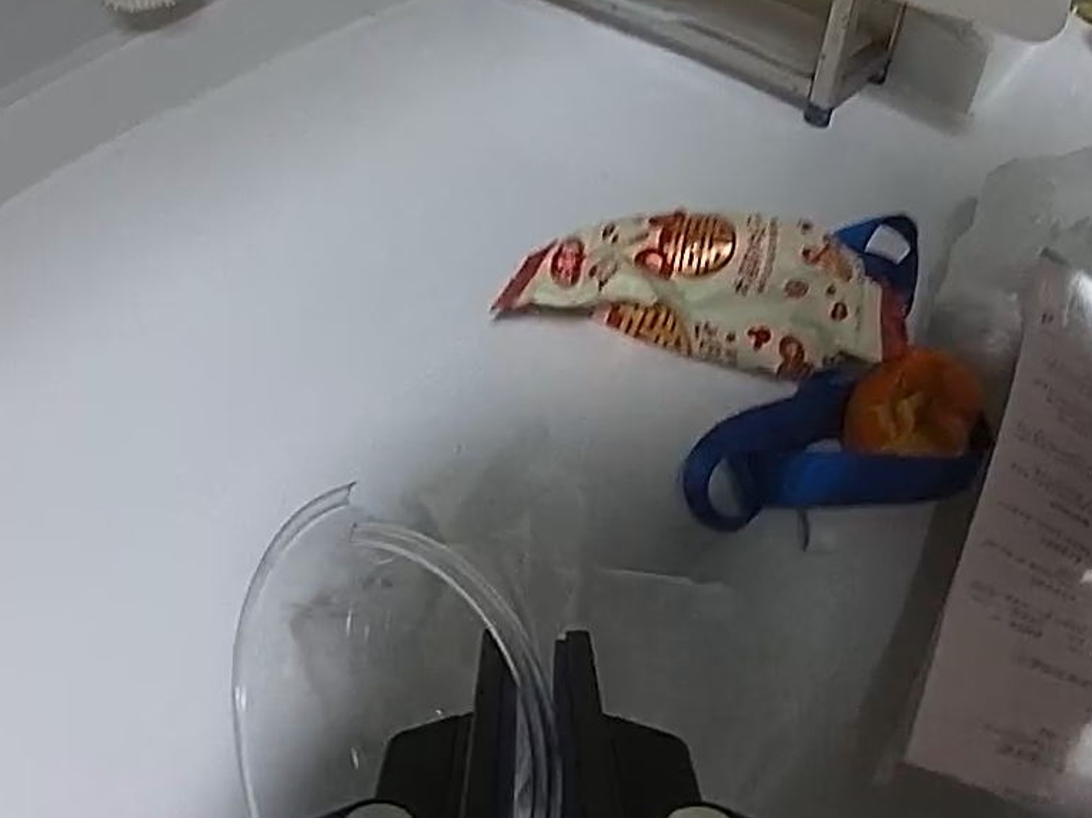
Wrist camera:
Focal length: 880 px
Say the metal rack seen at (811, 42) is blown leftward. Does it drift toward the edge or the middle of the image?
the middle
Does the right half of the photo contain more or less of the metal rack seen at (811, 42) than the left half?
more
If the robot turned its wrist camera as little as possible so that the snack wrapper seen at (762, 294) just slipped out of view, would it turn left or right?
left
